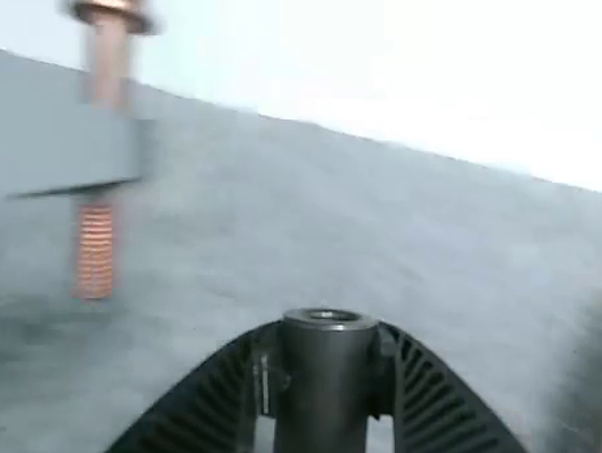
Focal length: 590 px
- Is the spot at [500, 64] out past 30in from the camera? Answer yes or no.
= no
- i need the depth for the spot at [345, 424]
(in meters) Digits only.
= 0.113
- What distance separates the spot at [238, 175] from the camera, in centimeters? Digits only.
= 43.1
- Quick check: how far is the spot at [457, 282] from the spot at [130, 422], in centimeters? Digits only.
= 18.4
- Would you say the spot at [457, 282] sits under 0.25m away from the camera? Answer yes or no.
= no
